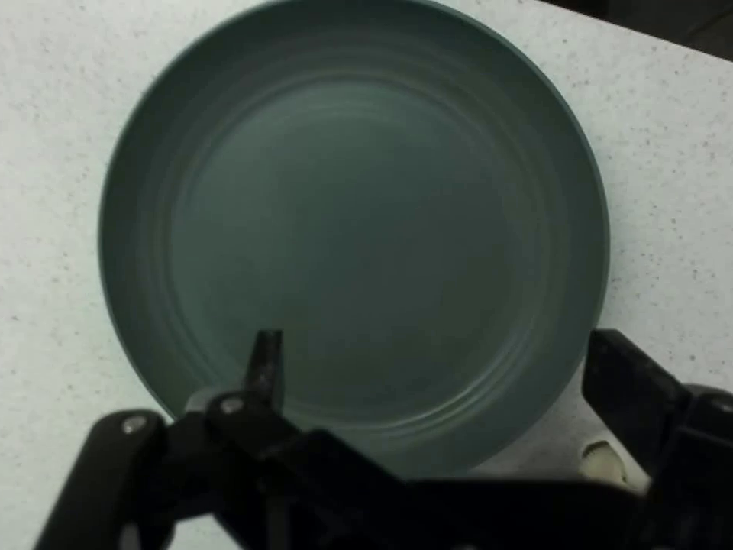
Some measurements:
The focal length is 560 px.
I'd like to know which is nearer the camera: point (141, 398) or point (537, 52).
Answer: point (537, 52)
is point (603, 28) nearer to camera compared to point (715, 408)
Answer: no
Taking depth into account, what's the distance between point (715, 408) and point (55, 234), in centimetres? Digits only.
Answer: 32.2
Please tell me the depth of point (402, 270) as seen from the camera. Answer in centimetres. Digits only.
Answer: 30.7
